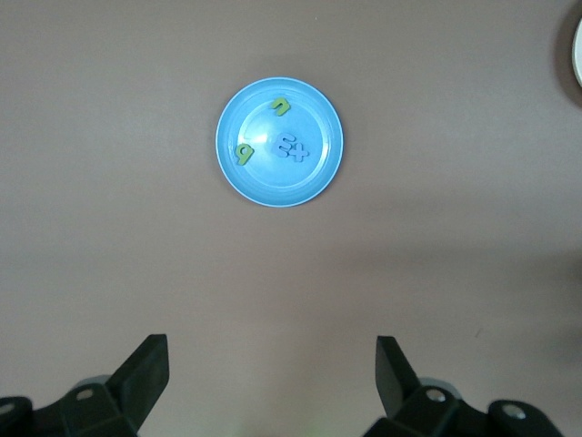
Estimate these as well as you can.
To be level with the blue plate @ (279,137), the gripper must still advance 417 millimeters.
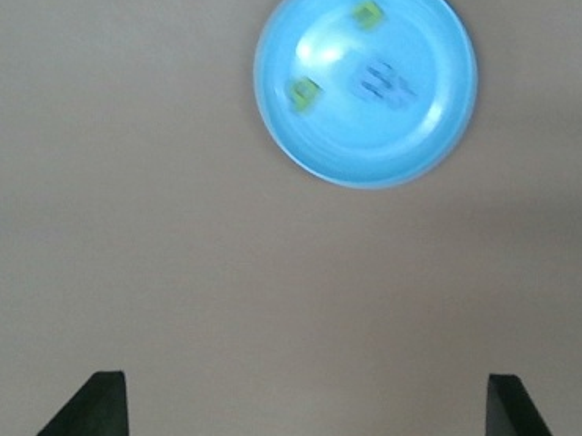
To be level with the blue plate @ (365,62), the gripper must still advance 422 millimeters.
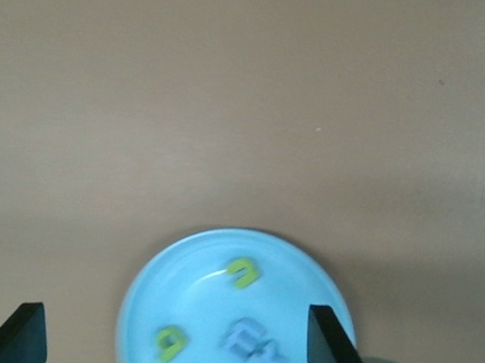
To be level with the blue plate @ (212,331), the gripper must still advance 222 millimeters.
